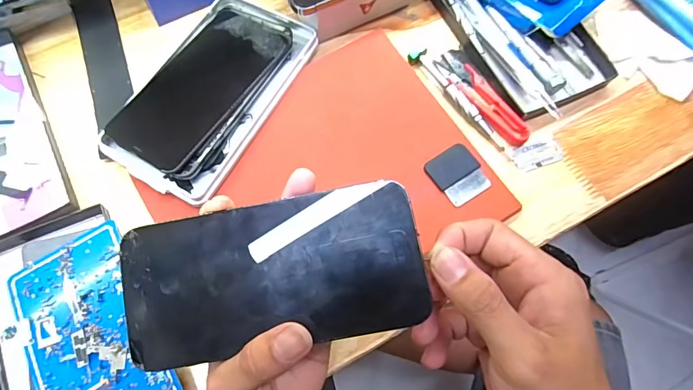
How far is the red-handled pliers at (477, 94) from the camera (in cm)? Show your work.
Opposite edges: (443, 54), (525, 142)
Real size across the line of sight ≈ 10.2 cm
Apparent size = √((525 − 443)² + (142 − 54)²) = 120 px
Focal length ≈ 430 px
Distance from the camera = focal length × real size ÷ apparent size = 430 × 10.2 ÷ 120 = 36.5 cm
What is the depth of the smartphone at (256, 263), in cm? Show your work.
Opposite edges: (124, 304), (420, 246)
Real size across the line of sight ≈ 16.0 cm
Apparent size = √((420 − 124)² + (304 − 246)²) = 302 px
Distance from the camera = focal length × real size ÷ apparent size = 430 × 16.0 ÷ 302 = 22.8 cm
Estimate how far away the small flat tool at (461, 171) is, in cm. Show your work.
Opposite edges: (442, 151), (472, 198)
Real size across the line of sight ≈ 4.4 cm
Apparent size = √((472 − 442)² + (198 − 151)²) = 56 px
Distance from the camera = focal length × real size ÷ apparent size = 430 × 4.4 ÷ 56 = 33.8 cm
